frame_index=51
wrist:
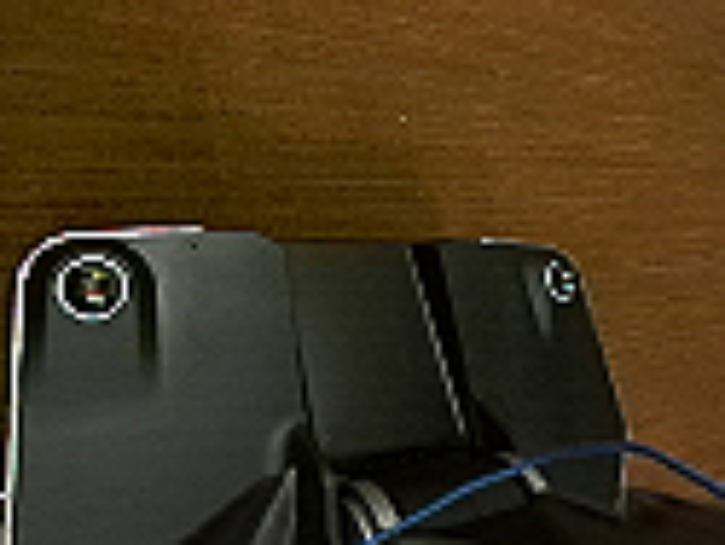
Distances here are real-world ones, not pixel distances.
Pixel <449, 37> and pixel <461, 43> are 1.0 inches apart.
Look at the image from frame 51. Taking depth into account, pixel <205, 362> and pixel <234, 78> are 22.3 inches apart.
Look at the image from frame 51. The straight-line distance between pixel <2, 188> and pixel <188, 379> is 18.7 inches.
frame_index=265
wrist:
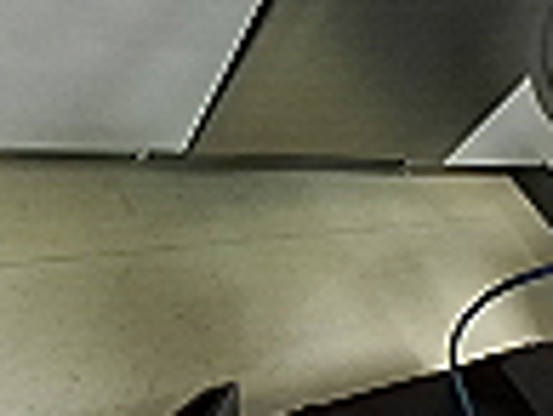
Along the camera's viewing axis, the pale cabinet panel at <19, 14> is 19.8 inches out.
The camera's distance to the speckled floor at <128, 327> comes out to 26.0 inches.
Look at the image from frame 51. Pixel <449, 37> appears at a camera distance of 39.4 inches.
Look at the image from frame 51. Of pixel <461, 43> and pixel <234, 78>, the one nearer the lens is pixel <234, 78>.
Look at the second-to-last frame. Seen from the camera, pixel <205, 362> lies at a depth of 18.8 inches.
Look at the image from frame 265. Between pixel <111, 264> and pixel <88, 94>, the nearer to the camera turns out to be pixel <88, 94>.
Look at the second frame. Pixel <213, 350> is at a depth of 27.1 inches.
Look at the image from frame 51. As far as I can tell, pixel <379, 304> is 24.1 inches from the camera.
